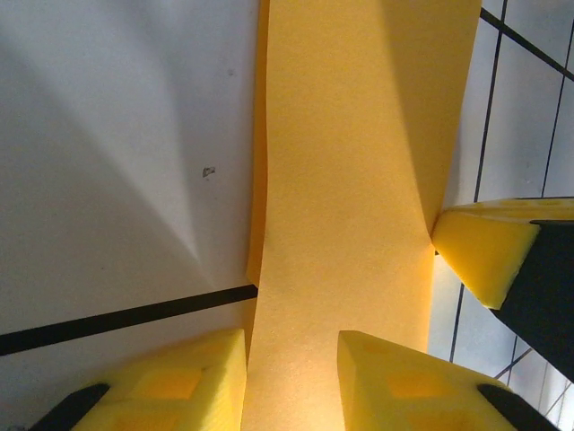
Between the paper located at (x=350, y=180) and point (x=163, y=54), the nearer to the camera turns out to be point (x=163, y=54).
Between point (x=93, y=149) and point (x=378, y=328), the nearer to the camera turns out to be point (x=93, y=149).
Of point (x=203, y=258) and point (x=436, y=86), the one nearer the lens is point (x=203, y=258).
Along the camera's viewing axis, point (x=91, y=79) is 6.4 centimetres out.
